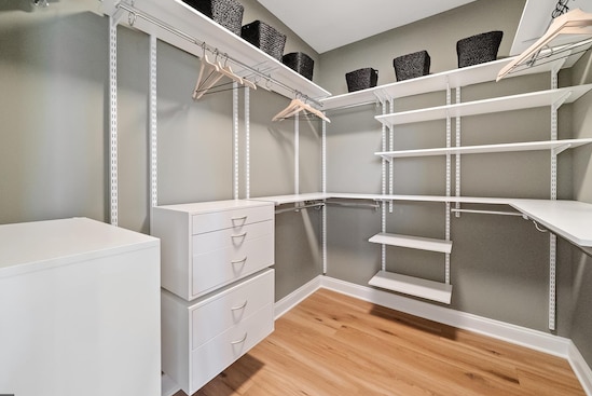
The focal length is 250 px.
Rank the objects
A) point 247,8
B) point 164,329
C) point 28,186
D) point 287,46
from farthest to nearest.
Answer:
point 287,46
point 247,8
point 164,329
point 28,186

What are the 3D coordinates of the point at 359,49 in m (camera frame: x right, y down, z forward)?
(0.65, -1.55, 2.55)

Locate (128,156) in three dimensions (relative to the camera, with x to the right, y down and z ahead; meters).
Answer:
(-0.89, -0.22, 1.27)

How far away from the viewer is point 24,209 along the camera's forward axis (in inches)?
38.4

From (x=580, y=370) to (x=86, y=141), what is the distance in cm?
308

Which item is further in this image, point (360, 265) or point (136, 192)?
point (360, 265)

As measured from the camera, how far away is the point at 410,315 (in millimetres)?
2346

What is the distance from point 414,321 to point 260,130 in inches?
83.5

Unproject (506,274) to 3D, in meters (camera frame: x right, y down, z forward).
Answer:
(1.61, 0.58, 2.02)

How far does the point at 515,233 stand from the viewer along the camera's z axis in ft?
6.48

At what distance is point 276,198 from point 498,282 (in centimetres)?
186

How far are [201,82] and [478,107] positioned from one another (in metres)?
1.93

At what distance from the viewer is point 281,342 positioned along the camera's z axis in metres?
1.91

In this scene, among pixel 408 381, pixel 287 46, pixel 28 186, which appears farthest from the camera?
pixel 287 46

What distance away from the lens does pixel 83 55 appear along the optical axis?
1.10m

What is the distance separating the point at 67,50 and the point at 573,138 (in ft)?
9.84

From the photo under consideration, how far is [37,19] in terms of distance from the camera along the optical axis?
3.18 ft

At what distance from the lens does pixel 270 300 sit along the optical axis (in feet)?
5.19

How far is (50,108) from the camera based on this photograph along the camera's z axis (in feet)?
3.33

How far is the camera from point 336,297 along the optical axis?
2.67 meters

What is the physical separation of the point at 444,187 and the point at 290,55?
1714mm

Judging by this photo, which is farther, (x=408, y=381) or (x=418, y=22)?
(x=418, y=22)

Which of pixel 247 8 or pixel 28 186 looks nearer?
pixel 28 186
